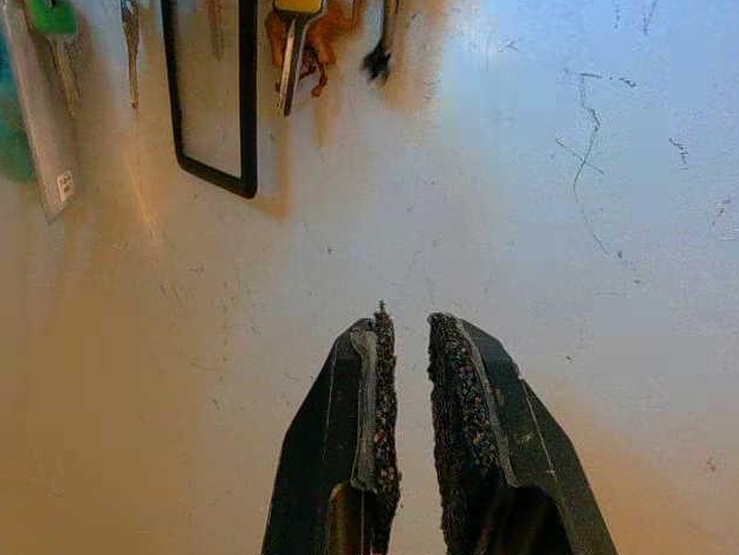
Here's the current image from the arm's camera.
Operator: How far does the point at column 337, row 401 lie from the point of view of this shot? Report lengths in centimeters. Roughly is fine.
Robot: 8
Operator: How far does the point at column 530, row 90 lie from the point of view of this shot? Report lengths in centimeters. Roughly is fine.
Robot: 13
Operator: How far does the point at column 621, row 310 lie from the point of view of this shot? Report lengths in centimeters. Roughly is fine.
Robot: 14
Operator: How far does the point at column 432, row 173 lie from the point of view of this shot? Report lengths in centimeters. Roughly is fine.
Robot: 15
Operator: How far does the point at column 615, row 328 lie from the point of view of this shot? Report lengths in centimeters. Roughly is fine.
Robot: 14
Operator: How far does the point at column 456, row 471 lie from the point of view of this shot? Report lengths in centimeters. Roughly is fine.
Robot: 8
